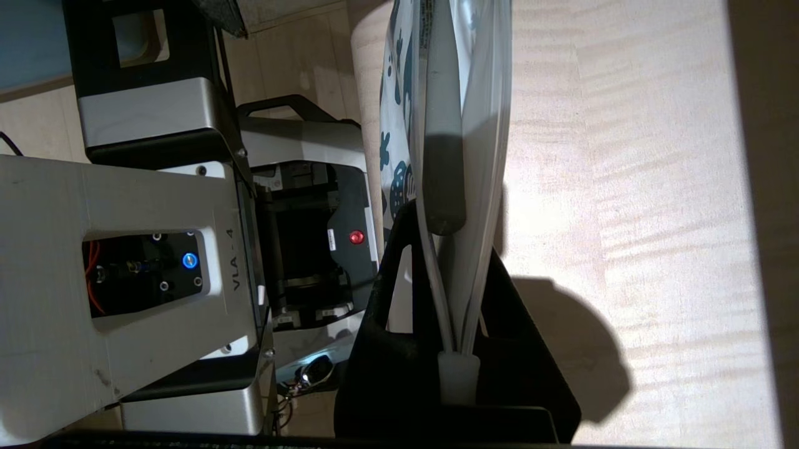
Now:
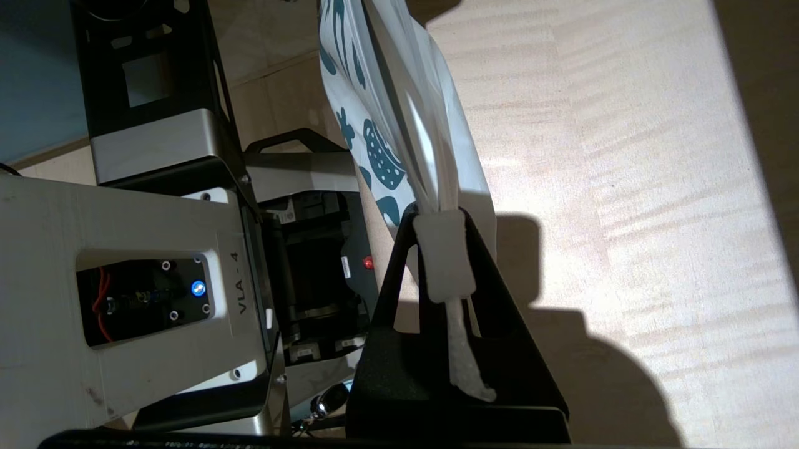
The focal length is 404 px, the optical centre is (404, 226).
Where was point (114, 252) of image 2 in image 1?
[117, 233]
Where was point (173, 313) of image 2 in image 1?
[164, 283]
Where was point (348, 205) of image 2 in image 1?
[337, 177]
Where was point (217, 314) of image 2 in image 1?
[212, 291]
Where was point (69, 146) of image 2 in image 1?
[37, 88]
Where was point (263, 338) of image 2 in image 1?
[254, 314]
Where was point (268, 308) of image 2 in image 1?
[260, 284]
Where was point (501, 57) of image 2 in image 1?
[524, 73]
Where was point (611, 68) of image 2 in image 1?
[628, 96]
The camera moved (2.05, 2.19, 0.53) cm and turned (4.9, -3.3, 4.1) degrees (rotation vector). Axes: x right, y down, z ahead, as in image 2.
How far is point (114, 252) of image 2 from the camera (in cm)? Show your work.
In image 1: (117, 233)
Lens distortion: small
With the camera's turn undone = (117, 233) rotated by (-4.9, 3.3, -4.1) degrees = (151, 286)
Disparity in x = 151 - 114 = 37 px
Pixels from centre = 151 - 404 = -253 px
Depth = (focal length * move right - pixels from centre * move ahead) / disparity = (404 * 2.05 - (-253) * 0.53) / 37 = (828.2 - (-134.09)) / 37 = 962.29 / 37 = 26.0 cm
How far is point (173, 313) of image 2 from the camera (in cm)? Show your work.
In image 1: (164, 283)
Lens distortion: small
With the camera's turn undone = (164, 283) rotated by (-4.9, 3.3, -4.1) degrees = (196, 332)
Disparity in x = 196 - 173 = 23 px
Pixels from centre = 196 - 404 = -208 px
Depth = (focal length * move right - pixels from centre * move ahead) / disparity = (404 * 2.05 - (-208) * 0.53) / 23 = (828.2 - (-110.24)) / 23 = 938.44 / 23 = 40.8 cm
